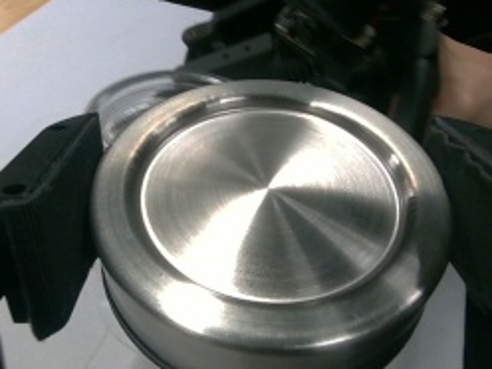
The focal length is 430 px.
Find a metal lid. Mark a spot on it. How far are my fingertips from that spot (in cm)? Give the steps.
Where the fingertips would meet: at (255, 164), depth ≈ 10.8 cm
Metal lid: at (272, 211), depth ≈ 8.5 cm
Forward = object depth − fingertip depth = 8.5 − 10.8 = -2.3 cm
Right of the fingertips ≈ 0.2 cm
Down from the fingertips ≈ 1.0 cm
Straight-line distance = √(forward² + right² + down²) = √((-2.3)² + 0.2² + 1.0²) = 2.5 cm
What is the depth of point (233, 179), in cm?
9.1
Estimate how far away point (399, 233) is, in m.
0.081
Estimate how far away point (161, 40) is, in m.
0.477
